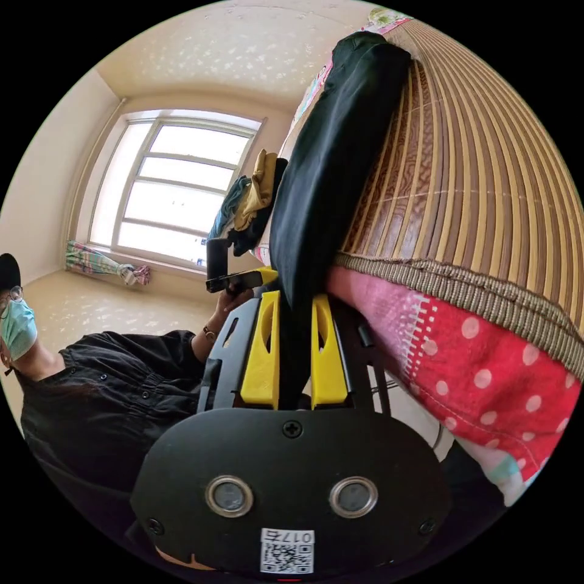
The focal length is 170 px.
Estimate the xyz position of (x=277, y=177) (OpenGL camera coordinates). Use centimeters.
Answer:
(-5.5, 51.2, -61.8)

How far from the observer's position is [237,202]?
2.410 feet

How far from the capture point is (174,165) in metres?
1.41

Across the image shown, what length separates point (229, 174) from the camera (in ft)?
5.49

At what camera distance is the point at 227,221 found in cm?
77.0

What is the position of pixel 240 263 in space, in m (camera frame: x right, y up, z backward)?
(-0.576, 0.395, -1.873)

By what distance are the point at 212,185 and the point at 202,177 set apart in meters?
0.17

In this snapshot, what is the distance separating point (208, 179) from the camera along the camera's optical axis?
5.330ft

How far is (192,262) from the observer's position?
185.1 cm

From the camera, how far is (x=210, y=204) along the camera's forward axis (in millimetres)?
1735

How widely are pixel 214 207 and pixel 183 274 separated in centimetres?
88.9

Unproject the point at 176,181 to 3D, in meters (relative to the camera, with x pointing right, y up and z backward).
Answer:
(-1.392, 1.413, -1.487)

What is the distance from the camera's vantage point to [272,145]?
1507mm

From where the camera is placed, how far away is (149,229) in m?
1.59

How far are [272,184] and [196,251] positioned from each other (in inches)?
65.74
